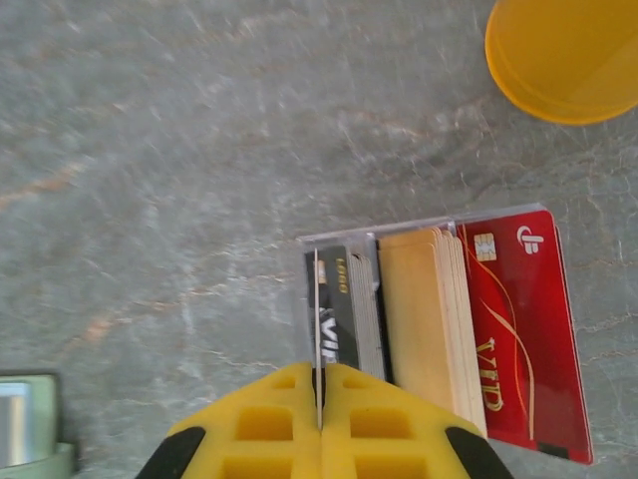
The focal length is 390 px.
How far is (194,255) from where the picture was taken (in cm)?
23.3

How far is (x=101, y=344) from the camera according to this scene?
0.783ft

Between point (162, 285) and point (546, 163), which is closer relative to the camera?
point (546, 163)

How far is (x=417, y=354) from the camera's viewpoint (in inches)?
6.09

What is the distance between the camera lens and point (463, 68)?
0.707 ft

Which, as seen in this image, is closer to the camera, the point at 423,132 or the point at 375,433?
the point at 375,433

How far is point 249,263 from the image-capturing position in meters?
0.227

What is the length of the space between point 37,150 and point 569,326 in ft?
1.024

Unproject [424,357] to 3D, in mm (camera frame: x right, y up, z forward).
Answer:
(40, -48, 153)

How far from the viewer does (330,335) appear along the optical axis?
7.02 inches

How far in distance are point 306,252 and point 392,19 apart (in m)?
0.145

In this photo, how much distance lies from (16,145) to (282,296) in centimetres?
20.7

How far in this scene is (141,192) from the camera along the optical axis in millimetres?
241

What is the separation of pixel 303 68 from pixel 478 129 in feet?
0.349

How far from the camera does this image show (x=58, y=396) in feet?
0.790

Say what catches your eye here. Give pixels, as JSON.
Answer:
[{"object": "clear rack", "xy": [399, 228]}, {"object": "thin card", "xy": [316, 300]}]

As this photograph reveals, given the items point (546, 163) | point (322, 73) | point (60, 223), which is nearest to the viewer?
point (546, 163)

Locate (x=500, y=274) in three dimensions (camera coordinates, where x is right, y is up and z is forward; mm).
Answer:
(70, -15, 153)
